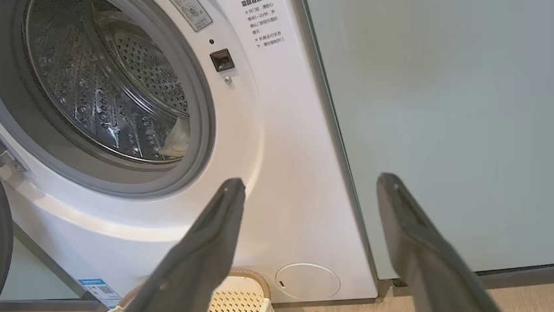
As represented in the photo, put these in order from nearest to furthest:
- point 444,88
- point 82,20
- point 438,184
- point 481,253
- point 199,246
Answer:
point 199,246 → point 444,88 → point 438,184 → point 481,253 → point 82,20

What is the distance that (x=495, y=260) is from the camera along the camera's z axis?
0.447 metres

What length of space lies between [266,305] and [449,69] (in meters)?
0.396

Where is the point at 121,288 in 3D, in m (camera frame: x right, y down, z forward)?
(-0.311, 0.267, 0.685)

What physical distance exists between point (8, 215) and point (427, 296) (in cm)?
65.1

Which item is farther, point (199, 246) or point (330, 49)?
point (330, 49)

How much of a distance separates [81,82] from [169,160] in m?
0.310

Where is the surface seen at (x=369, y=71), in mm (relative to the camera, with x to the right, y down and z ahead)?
(96, -87, 321)

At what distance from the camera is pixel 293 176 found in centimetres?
42.3

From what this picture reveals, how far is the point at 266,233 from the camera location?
0.498 m

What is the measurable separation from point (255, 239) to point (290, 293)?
14.9cm

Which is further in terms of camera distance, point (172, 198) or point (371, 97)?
point (172, 198)

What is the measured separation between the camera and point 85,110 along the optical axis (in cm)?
71.3

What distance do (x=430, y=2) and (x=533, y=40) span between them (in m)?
0.109

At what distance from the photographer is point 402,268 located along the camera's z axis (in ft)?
0.260

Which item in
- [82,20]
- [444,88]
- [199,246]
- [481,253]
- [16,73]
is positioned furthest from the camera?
[82,20]

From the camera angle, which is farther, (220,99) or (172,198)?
(172,198)

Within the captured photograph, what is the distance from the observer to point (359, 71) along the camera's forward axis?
0.323m

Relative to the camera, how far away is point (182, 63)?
380mm

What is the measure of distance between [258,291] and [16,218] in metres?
0.451

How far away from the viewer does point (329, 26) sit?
0.304m

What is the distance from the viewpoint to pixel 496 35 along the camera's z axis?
276mm

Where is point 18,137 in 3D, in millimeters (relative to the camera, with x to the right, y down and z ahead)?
(-383, -28, 507)
